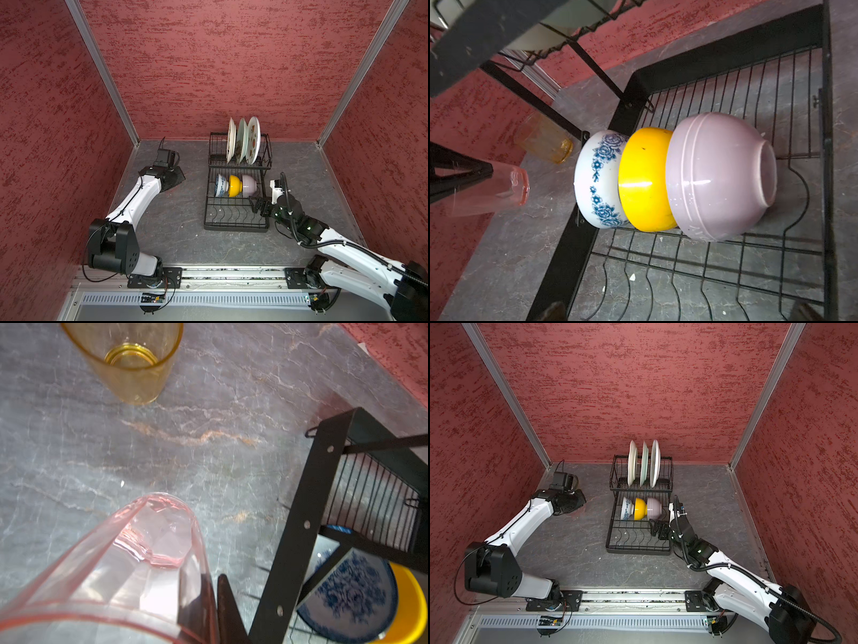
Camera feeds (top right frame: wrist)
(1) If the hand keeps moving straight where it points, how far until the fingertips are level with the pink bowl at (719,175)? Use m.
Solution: 0.091m
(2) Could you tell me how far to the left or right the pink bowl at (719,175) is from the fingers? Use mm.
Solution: 35mm right
